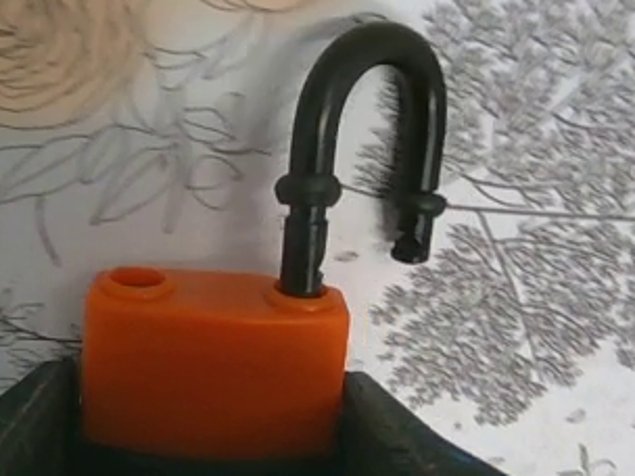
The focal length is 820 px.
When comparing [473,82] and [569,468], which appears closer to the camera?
[473,82]

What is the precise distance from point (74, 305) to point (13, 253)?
0.014 meters

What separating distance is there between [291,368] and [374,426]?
0.056 feet

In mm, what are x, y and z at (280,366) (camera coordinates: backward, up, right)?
(-126, -20, -6)

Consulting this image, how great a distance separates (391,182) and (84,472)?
0.073m

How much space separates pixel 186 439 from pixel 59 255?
0.125ft

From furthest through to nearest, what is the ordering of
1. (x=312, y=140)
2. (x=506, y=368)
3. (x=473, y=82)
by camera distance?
(x=506, y=368) → (x=473, y=82) → (x=312, y=140)

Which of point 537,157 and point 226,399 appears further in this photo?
point 537,157

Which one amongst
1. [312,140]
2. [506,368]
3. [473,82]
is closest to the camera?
[312,140]

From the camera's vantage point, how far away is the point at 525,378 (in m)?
0.177

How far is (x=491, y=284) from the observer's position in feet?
0.540

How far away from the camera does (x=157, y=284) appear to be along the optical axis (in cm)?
12.9

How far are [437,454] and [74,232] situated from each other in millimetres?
70

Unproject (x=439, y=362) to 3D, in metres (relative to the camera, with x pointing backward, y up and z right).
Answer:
(-0.168, -0.025, 0.024)

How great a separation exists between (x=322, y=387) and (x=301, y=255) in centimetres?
2.1

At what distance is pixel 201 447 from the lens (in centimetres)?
12.8

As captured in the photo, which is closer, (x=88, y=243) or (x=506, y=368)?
(x=88, y=243)

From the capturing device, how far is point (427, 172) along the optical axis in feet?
0.468

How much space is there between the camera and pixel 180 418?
12.7cm

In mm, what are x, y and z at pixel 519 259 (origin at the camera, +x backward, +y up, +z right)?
(-164, -5, 38)

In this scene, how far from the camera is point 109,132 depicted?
0.130m

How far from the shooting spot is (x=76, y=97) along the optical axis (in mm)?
127

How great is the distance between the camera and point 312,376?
0.128 m
